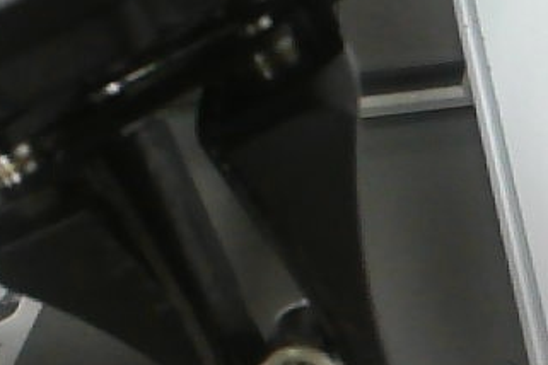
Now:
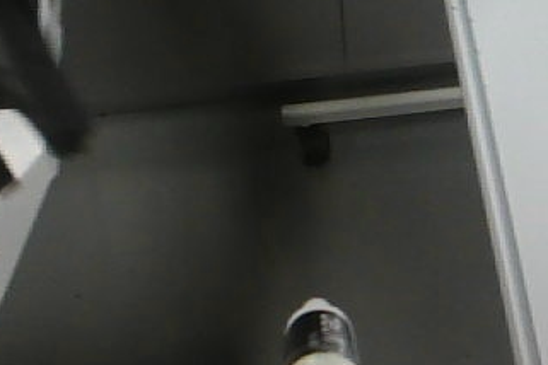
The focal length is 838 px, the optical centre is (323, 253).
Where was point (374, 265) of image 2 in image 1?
[369, 262]
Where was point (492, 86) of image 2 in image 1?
[500, 101]
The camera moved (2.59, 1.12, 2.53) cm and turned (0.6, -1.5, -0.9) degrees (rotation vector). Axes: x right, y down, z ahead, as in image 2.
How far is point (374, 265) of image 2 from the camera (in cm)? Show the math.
In image 1: (369, 262)
Lens distortion: small
Without the rotation = (369, 262) rotated by (-0.6, 1.5, 0.9) degrees = (391, 272)
Parallax in x = 391 - 374 = 17 px
Pixels from centre = 391 - 323 = 68 px
Depth = (focal length · move right - pixels from centre · move ahead) / parallax = (838 · 2.59 - 68 · 2.53) / 17 = (2170.42 - 172.04) / 17 = 1998.38 / 17 = 117.6 cm
